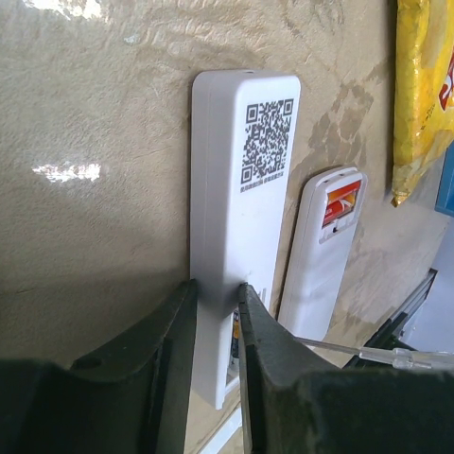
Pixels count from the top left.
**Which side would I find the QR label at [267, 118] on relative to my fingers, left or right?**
right

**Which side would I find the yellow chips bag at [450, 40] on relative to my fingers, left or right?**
right

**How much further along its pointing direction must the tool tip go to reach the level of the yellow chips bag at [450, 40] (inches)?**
6.5

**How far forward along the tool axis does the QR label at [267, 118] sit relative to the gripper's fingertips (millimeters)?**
25

